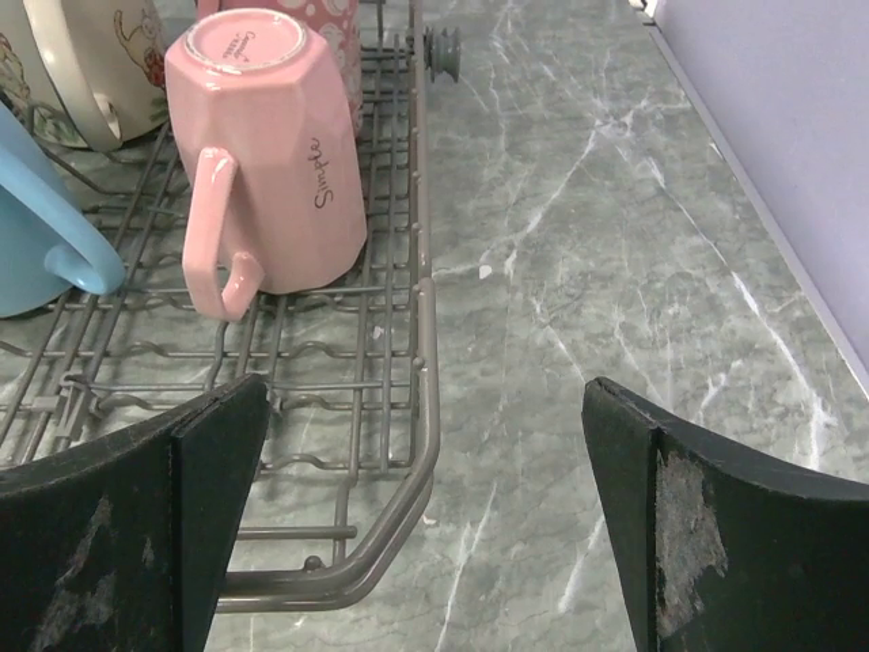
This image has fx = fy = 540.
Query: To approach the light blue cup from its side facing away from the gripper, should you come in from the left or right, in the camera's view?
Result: left
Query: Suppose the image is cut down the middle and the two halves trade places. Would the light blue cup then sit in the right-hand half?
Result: yes
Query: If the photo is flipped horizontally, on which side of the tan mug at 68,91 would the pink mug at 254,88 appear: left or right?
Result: left
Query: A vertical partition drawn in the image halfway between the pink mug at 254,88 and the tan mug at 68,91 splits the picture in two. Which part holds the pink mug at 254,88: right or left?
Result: right
